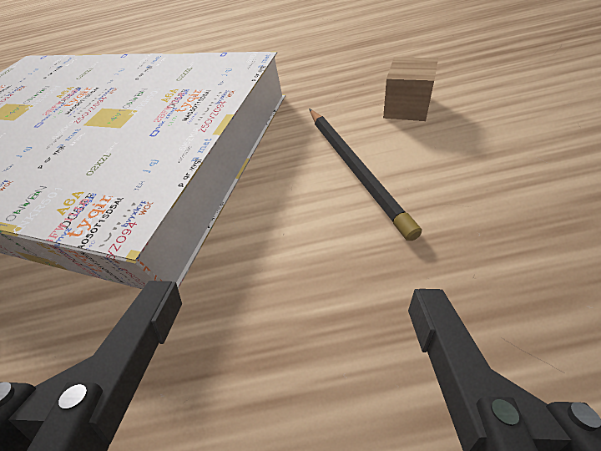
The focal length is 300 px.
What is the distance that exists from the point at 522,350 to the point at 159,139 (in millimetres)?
181

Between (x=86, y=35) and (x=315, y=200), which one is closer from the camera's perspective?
(x=315, y=200)

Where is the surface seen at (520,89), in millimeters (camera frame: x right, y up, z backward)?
(138, 85, -190)

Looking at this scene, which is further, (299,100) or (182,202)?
(299,100)

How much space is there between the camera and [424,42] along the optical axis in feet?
0.80

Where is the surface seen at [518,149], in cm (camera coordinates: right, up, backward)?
(11.5, 4.0, -16.1)

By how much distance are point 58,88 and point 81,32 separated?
24.9cm

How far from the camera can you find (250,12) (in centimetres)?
34.2

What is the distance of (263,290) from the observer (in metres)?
0.13

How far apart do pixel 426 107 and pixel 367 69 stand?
0.251 ft

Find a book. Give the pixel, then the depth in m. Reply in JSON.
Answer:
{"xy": [127, 156], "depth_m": 0.153}

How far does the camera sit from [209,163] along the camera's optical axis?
0.15 metres

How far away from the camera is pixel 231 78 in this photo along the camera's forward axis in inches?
7.39

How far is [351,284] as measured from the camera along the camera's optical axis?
12.8 cm

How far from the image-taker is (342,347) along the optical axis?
114 mm

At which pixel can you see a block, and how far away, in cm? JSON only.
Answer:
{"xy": [409, 88], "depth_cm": 17.3}

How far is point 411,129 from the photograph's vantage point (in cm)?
18.2

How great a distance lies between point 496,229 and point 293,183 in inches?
3.94

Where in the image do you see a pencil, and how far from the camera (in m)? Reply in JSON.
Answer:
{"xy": [369, 180], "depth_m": 0.152}

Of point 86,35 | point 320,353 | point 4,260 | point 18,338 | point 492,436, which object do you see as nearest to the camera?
point 492,436
